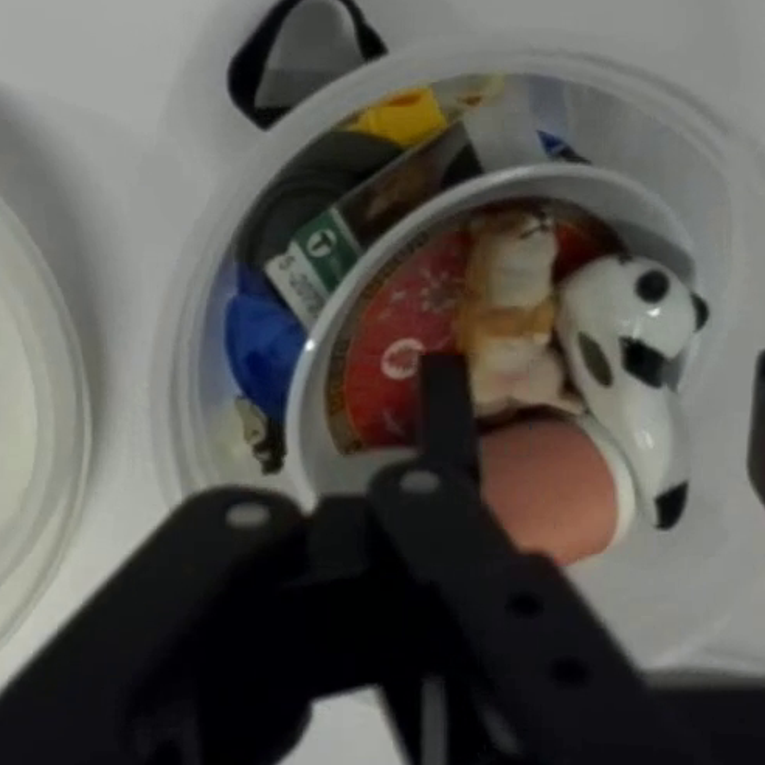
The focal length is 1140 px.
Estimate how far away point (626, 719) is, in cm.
8.1
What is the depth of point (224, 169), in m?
0.24
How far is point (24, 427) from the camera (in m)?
0.23
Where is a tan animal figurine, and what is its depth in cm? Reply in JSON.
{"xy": [505, 320], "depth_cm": 20.4}
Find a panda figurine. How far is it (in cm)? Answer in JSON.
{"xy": [629, 309], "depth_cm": 20.2}
